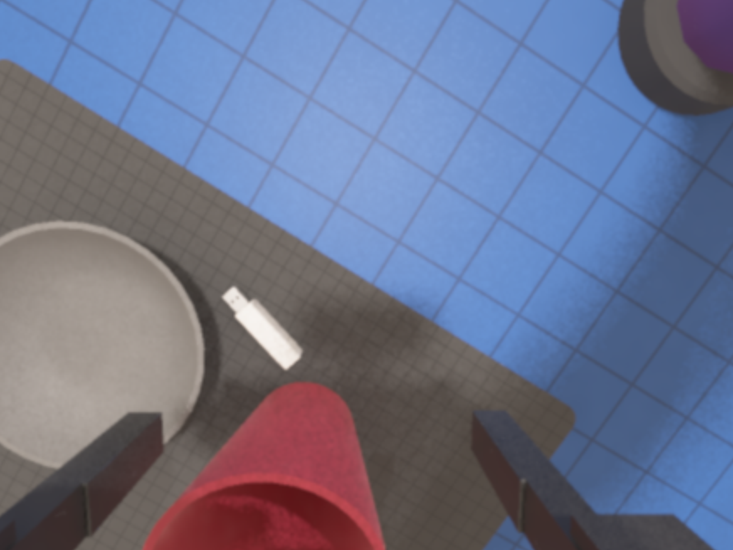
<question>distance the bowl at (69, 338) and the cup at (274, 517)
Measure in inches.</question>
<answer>Around 5.8 inches, point to point.</answer>
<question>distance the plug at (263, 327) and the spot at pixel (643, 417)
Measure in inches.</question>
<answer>Around 8.9 inches, point to point.</answer>
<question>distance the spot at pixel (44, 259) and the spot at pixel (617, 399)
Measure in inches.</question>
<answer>Around 12.8 inches, point to point.</answer>
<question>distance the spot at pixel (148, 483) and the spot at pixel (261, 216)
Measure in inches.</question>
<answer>Around 6.8 inches, point to point.</answer>
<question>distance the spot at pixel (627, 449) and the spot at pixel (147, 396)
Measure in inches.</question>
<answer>Around 11.1 inches, point to point.</answer>
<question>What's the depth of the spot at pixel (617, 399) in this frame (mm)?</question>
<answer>That's 223 millimetres.</answer>
